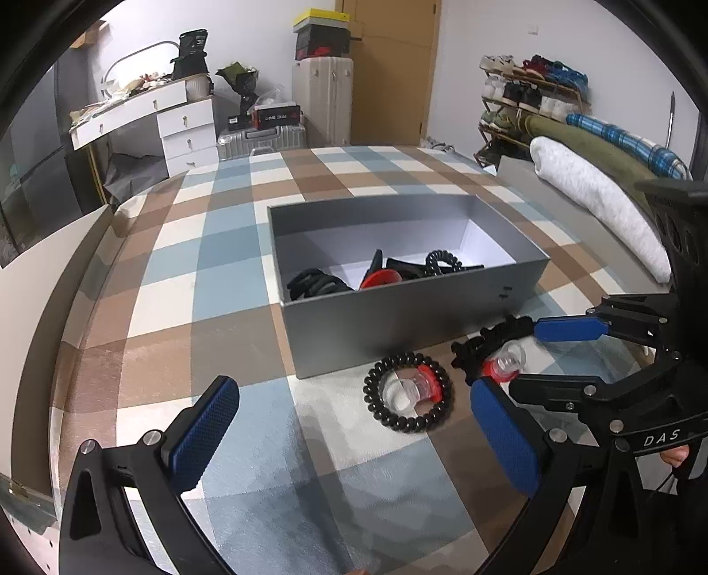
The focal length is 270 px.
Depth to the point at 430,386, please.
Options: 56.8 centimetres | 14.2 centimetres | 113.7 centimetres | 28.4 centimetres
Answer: 14.2 centimetres
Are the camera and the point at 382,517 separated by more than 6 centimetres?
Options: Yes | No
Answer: Yes
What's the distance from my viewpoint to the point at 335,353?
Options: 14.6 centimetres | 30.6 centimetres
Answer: 14.6 centimetres
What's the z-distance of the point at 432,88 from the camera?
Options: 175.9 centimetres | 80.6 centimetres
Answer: 175.9 centimetres
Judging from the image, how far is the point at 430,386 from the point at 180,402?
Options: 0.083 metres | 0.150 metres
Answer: 0.150 metres
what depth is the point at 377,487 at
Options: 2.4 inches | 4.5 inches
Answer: 4.5 inches
